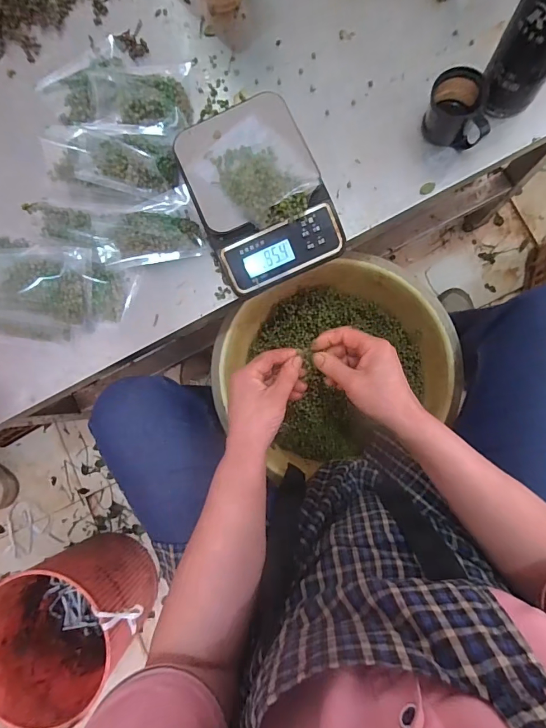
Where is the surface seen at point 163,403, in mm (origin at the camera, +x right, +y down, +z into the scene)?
(-127, 46, 467)

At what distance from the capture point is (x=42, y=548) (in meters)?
0.970

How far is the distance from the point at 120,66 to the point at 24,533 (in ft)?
3.309

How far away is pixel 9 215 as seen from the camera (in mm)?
555

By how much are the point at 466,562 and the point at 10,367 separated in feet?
1.942

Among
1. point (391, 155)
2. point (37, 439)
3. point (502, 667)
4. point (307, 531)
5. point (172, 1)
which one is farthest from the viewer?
point (37, 439)

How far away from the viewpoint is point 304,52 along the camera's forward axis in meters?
0.550

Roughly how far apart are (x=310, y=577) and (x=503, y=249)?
890mm

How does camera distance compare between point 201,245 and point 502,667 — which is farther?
point 201,245

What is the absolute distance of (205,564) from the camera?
0.382m

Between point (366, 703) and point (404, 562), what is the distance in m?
0.173

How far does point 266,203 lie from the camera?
436 mm

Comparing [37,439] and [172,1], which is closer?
[172,1]

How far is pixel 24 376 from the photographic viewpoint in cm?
54.7

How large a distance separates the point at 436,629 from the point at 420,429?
189 mm

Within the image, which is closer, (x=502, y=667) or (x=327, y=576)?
(x=502, y=667)

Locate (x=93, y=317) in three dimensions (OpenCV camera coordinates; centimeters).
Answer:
(-23.2, -6.0, 52.2)

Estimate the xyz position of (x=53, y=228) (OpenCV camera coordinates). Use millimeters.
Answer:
(-291, -180, 534)

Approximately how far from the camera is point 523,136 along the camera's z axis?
50.2 centimetres

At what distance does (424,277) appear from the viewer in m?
0.954

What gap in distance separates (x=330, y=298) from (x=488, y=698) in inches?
22.27

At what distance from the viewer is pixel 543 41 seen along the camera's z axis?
404mm

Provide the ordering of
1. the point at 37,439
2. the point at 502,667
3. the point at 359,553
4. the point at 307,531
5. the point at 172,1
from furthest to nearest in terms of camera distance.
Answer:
the point at 37,439, the point at 172,1, the point at 307,531, the point at 359,553, the point at 502,667
